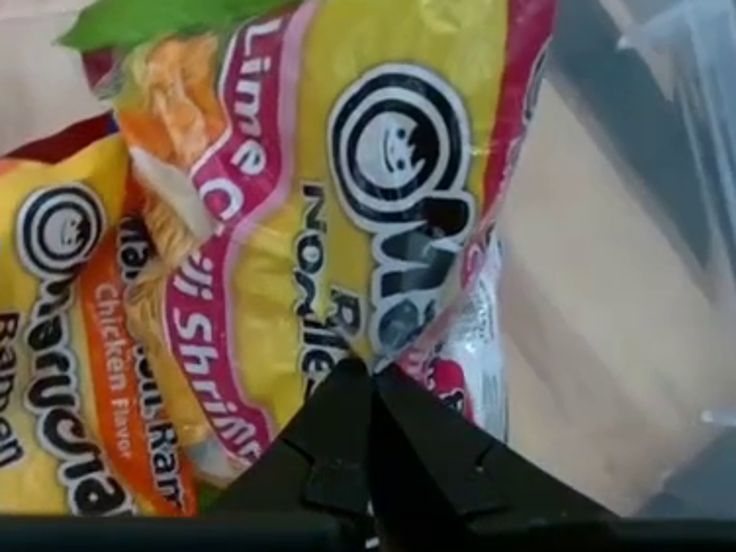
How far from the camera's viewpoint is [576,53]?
11.81 inches

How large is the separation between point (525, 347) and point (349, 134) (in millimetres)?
203

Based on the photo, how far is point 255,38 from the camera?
0.112 metres

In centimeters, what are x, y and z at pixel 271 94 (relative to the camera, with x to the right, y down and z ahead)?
(-1.7, -3.2, 11.0)

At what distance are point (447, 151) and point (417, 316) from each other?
0.089ft

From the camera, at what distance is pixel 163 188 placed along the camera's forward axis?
12.6 centimetres

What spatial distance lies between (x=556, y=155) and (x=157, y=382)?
0.219 m

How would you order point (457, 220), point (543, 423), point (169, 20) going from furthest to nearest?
point (543, 423) > point (169, 20) > point (457, 220)

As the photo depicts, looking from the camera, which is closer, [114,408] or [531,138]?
[114,408]

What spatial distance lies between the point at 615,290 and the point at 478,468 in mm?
250

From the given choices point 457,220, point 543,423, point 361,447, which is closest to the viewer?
point 361,447

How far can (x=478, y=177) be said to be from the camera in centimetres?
10.6

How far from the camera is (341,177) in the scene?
0.106 m

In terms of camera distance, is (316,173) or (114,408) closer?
(316,173)

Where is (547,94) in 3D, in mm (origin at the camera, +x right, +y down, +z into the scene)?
(80, -82, 296)

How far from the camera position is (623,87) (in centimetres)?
30.4

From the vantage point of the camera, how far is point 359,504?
0.201 feet

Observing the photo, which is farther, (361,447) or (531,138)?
(531,138)

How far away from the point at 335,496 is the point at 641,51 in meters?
0.304

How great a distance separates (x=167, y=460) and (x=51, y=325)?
41 millimetres

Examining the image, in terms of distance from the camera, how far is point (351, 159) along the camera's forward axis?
10.4 centimetres

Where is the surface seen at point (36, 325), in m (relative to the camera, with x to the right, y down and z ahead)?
(-0.074, 0.011, 0.135)

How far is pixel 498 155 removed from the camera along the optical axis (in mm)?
107
